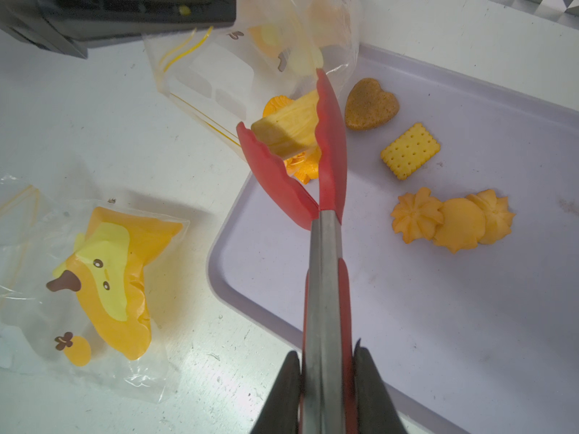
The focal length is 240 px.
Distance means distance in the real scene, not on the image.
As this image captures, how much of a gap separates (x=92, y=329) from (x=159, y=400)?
0.276 ft

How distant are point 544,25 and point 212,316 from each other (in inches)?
17.04

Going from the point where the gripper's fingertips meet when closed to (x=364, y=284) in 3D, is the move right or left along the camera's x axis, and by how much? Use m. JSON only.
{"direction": "right", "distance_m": 0.055}

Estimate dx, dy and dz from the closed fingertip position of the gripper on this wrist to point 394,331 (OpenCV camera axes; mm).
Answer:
(76, 36, 103)

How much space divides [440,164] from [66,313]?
0.366 metres

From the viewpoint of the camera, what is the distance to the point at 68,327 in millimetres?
231

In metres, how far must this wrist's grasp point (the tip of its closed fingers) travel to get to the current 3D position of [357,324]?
0.123

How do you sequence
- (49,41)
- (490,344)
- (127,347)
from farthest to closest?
(127,347)
(490,344)
(49,41)

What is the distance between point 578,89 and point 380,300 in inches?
10.49

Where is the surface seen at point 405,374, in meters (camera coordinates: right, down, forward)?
(0.094, 0.118, 0.186)

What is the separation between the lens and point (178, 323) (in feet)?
0.766

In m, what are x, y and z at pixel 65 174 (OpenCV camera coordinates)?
(-0.256, -0.045, 0.302)

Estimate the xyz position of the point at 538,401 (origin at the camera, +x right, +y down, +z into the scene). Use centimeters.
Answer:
(18.6, 12.9, 16.3)

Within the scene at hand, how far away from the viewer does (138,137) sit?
0.968 ft

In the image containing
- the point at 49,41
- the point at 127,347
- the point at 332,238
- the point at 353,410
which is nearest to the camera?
the point at 353,410

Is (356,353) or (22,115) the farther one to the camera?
(22,115)

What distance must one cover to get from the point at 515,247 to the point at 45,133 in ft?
1.702

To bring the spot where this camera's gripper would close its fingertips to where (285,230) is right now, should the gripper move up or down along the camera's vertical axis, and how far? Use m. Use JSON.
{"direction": "up", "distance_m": 0.041}

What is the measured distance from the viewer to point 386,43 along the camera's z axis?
10.48 inches

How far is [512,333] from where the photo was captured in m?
0.177

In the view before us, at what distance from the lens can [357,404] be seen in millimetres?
70

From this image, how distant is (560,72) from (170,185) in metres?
0.406

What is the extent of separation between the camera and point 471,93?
0.762 ft

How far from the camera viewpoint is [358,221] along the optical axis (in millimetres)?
223

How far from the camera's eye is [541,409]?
0.532 ft

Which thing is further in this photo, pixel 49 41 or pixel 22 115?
pixel 22 115

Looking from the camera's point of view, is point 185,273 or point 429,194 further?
point 185,273
